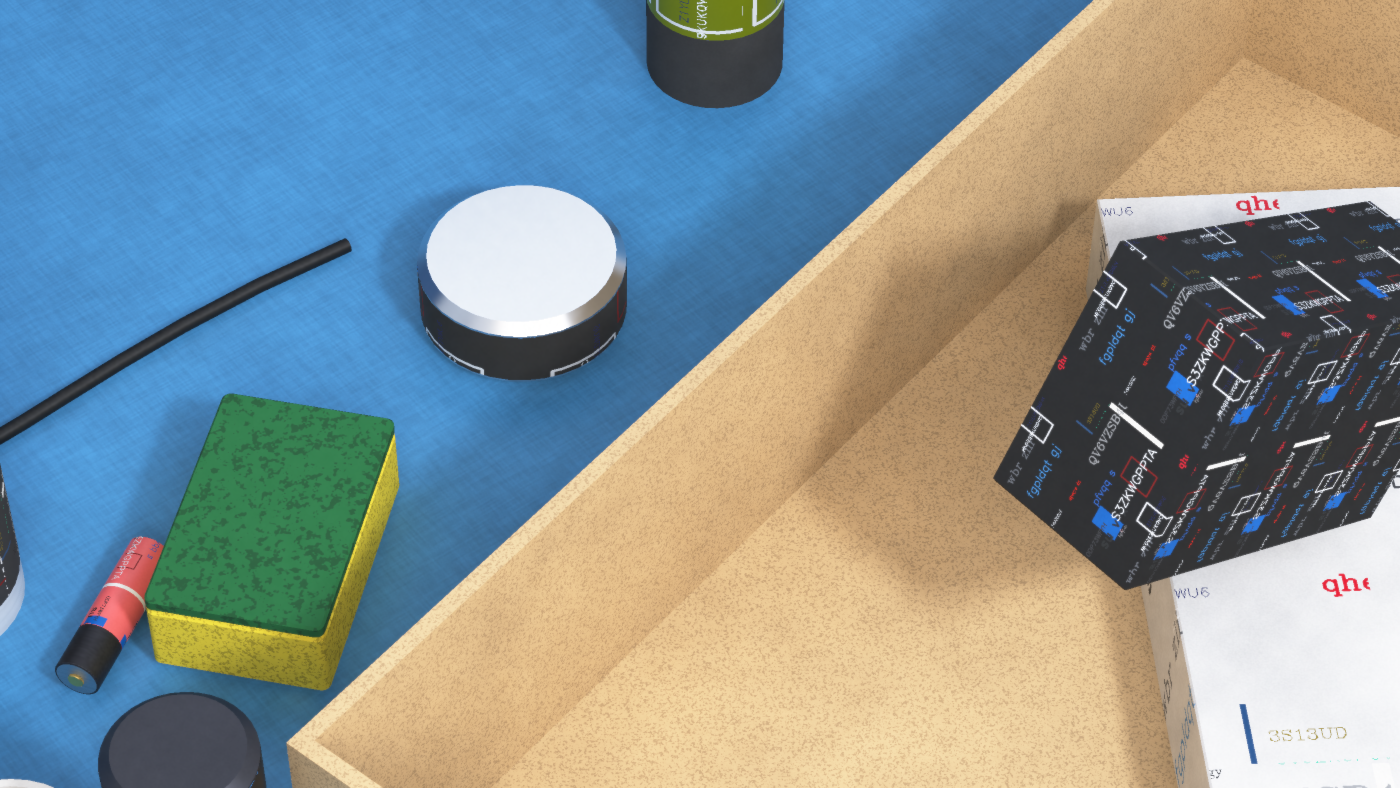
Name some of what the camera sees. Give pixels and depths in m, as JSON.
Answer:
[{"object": "sponge", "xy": [273, 541], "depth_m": 1.364}, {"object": "can", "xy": [522, 283], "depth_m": 1.459}]

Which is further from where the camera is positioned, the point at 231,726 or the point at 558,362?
the point at 558,362

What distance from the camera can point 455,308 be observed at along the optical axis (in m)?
1.451

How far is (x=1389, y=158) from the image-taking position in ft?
5.100

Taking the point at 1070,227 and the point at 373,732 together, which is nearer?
the point at 373,732

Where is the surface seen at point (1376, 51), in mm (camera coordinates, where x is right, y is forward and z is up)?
(287, 1541, 145)

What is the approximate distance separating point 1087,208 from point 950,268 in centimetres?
11.3

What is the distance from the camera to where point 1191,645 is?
131.1 centimetres

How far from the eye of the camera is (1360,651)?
1.309 meters

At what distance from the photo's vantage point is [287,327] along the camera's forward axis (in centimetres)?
149.0

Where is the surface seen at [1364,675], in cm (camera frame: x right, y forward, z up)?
(23.8, 130.2, -10.1)

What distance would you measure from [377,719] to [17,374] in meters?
0.315

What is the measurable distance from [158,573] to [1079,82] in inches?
16.42

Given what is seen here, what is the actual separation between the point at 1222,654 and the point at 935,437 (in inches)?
7.30

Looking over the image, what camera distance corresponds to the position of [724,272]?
151.2 centimetres

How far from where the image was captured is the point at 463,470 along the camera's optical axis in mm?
1439

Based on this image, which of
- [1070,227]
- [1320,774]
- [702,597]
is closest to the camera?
[1320,774]

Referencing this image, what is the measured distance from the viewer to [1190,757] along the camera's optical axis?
1.306m
